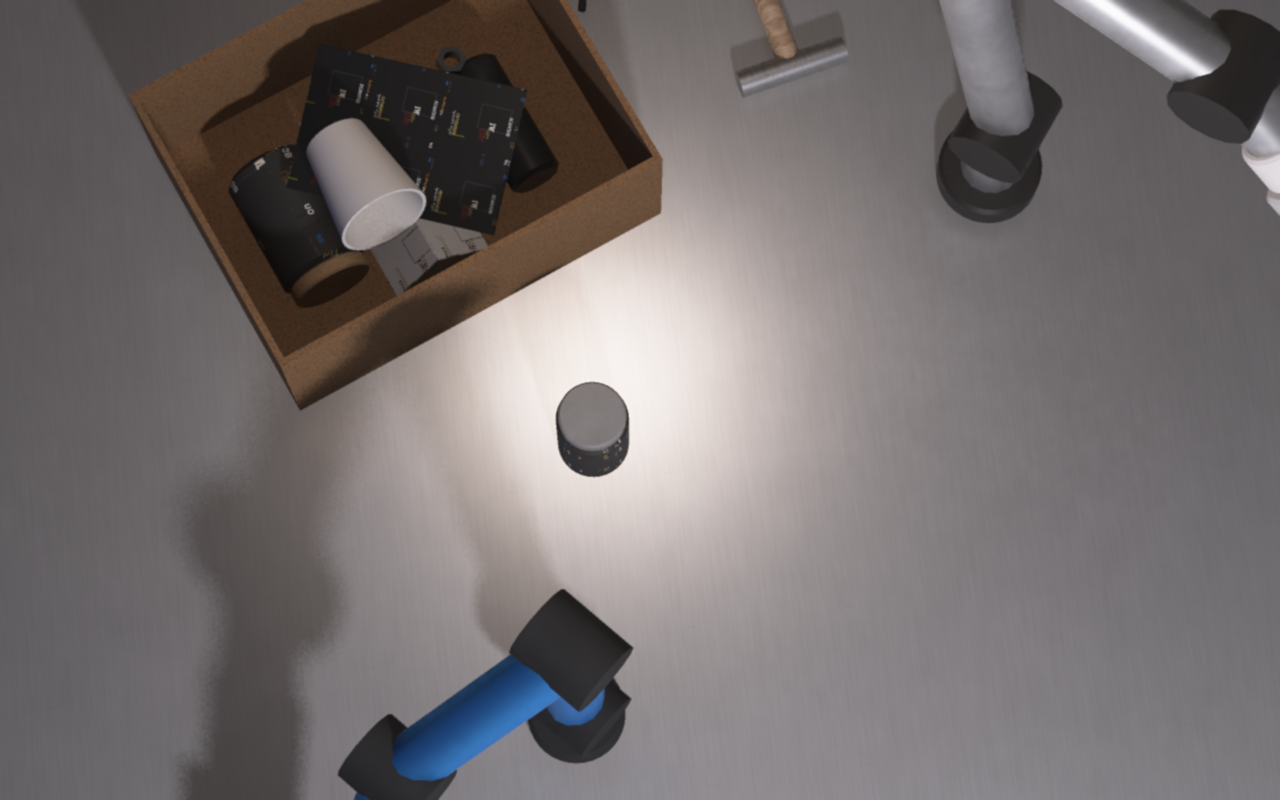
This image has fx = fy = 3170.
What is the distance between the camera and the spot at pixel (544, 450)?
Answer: roughly 3.03 m
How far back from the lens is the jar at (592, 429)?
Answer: roughly 2.92 m
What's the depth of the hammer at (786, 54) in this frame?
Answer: roughly 3.10 m
